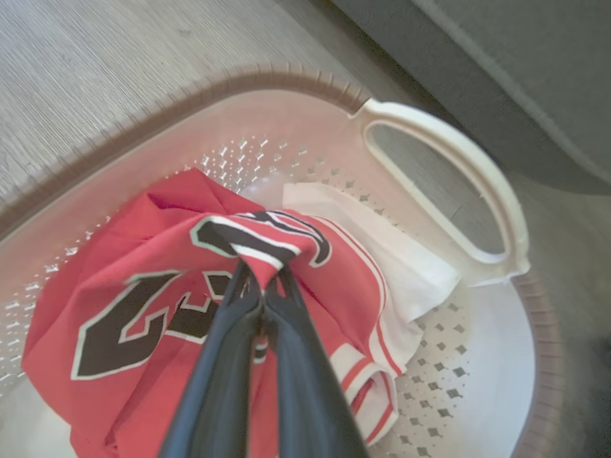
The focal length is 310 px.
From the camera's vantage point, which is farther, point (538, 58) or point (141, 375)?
point (538, 58)

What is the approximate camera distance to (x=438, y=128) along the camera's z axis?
0.142 meters

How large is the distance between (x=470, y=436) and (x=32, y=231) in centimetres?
22.7

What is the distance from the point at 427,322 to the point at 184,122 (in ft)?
0.633

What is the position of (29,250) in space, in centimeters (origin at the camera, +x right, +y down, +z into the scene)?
(-11.8, 0.9, 12.0)

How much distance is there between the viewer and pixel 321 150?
7.30 inches

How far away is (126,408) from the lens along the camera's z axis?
0.478ft

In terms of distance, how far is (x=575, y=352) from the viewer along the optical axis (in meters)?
0.374

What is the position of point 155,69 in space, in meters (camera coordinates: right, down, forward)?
(-0.149, -0.160, 0.290)

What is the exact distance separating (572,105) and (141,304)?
0.304 metres

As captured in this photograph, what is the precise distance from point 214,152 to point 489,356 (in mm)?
188

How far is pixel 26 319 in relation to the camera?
0.147 m

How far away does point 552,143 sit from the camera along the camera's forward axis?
25.9 centimetres

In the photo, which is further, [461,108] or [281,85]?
[461,108]

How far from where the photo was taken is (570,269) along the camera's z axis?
0.397 metres

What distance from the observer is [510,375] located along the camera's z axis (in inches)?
6.64

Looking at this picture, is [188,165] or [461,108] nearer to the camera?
[188,165]

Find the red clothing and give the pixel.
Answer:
(140, 280)
